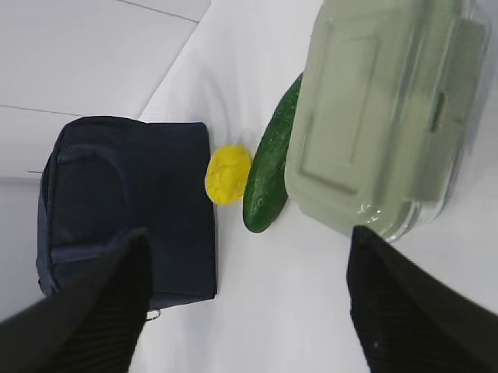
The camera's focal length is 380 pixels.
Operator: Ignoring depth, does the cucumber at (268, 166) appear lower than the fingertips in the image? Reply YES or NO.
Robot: NO.
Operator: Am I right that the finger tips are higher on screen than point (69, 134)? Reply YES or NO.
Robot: NO.
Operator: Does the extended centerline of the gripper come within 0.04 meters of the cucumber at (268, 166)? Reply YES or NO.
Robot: NO.
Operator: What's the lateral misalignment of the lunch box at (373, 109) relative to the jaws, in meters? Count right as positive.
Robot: +0.07
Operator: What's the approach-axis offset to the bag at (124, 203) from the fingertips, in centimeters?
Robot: 25
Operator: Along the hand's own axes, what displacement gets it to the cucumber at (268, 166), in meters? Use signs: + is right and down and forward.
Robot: +0.02, +0.06, +0.19
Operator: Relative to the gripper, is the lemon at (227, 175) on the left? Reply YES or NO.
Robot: YES.
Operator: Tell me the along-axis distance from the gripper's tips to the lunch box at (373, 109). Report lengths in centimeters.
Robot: 9
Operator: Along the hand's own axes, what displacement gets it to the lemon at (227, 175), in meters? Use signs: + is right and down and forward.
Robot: -0.02, +0.09, +0.26
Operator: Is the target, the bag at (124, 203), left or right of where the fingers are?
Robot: left
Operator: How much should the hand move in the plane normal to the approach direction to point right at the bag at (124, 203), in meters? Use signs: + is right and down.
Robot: -0.12, +0.12
